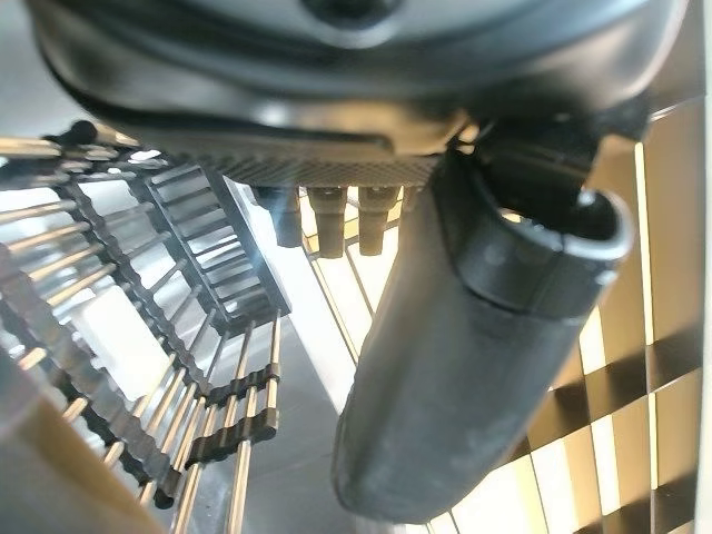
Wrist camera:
Query: What's the range from the camera to point [408, 496]?
[A] 28.4 centimeters
[B] 7.4 centimeters
[C] 18.1 centimeters
[D] 11.6 centimeters
Result: B
Query: How far does the camera sit from point [377, 315]?
[A] 27.6 centimeters
[B] 13.5 centimeters
[C] 6.6 centimeters
[D] 3.2 centimeters
Result: C
Query: Measure point [491, 62] to point [396, 405], straight line.
[A] 2.7 centimeters
[B] 5.6 centimeters
Result: B
Query: Please tell me the depth of point [491, 62] as seen from the camera.
[A] 7.4 centimeters
[B] 4.3 centimeters
[C] 2.5 centimeters
Result: B
